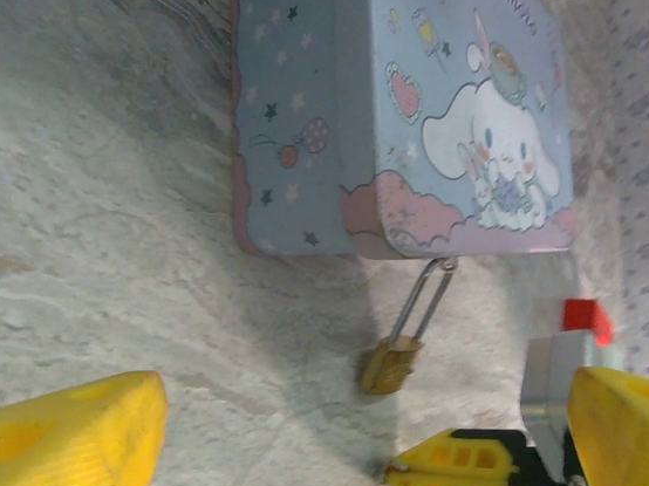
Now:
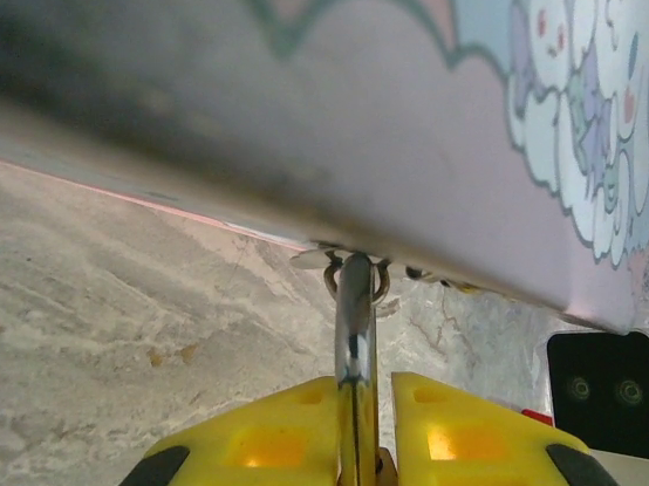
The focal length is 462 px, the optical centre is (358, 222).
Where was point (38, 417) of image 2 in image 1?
[330, 309]
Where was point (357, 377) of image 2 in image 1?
moved
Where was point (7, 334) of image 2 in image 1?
[315, 279]
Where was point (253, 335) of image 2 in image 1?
[388, 269]
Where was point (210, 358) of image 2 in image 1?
[375, 281]
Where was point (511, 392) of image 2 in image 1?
[550, 287]
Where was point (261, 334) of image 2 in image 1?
[391, 268]
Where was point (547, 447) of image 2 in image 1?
on the gripper
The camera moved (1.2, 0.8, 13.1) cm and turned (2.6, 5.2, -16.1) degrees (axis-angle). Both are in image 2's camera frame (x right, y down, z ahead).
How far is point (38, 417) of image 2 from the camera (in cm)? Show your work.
Match in image 1: (330, 309)
Lens distortion: small
Without the rotation = (330, 309) rotated by (-2.6, -5.2, 16.1) degrees = (261, 314)
Parallax in x = 261 - 38 = 223 px
Pixels from centre = 261 - 358 = -97 px
Depth = (focal length · move right - pixels from centre · move ahead) / parallax = (462 · 1.2 - (-97) · 13.1) / 223 = (554.4 - (-1270.7)) / 223 = 1825.1 / 223 = 8.2 cm
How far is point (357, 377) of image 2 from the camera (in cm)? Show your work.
Match in image 1: it moved, so can't triangulate
Depth ≈ 7.2 cm
